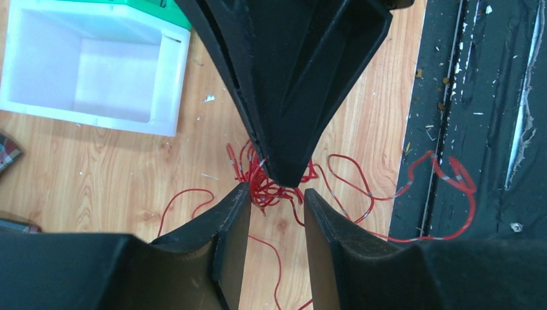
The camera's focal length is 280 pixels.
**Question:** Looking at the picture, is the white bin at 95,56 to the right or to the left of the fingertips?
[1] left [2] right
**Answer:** 1

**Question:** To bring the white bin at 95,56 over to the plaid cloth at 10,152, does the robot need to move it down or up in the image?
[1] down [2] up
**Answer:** 1

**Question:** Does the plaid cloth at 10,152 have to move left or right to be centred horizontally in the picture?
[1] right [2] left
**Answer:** 1

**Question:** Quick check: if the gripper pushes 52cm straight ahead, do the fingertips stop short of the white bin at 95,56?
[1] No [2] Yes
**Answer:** 1

